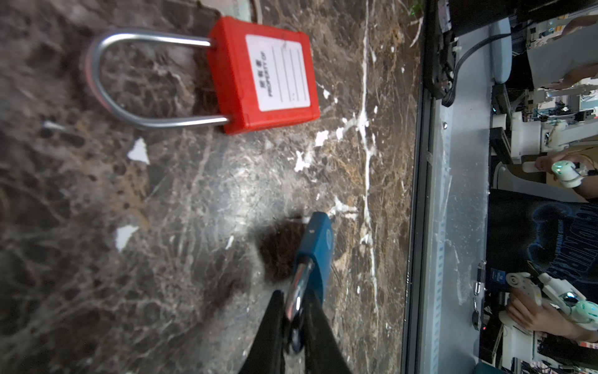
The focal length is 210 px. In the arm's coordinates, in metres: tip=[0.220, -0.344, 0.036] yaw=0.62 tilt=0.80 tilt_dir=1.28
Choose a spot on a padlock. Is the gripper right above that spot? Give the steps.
Padlock: pixel (260, 63)
Going straight down, the gripper lands at: (263, 282)
Error right in the image ≈ -0.014 m
Error up in the image ≈ 0.095 m
Image right, in the arm's axes = (cos(yaw), sin(yaw)) = (cos(0.62), sin(0.62)) = (0.814, 0.581)
Image up, in the arm's axes = (-sin(yaw), cos(yaw)) = (-0.581, 0.814)
Move = error right × image right + error up × image up = -0.014 × (0.814, 0.581) + 0.095 × (-0.581, 0.814) = (-0.067, 0.069) m
New position = tip + move = (0.220, -0.344) + (-0.067, 0.069) = (0.153, -0.275) m
Length of the move = √((-0.067)² + 0.069²) = 0.096 m
Lined up (within 0.02 m)? 0.096 ≥ 0.02, so no
